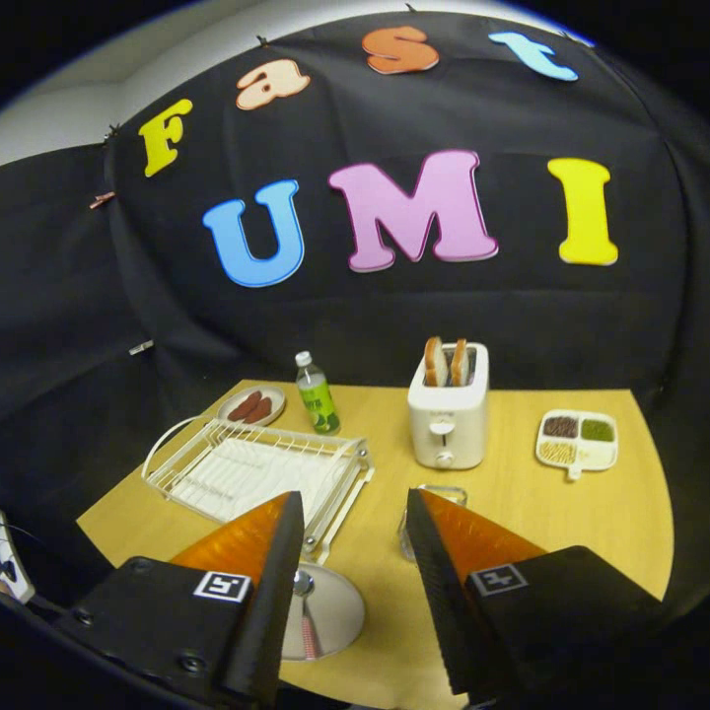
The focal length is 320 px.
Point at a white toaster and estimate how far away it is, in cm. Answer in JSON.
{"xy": [445, 407], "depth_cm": 45.9}
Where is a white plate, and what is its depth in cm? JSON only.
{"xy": [269, 390], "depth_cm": 90.6}
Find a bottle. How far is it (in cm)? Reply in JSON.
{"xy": [313, 383], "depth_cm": 63.4}
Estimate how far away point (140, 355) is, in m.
1.044
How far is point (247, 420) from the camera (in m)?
0.783
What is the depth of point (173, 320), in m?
1.068
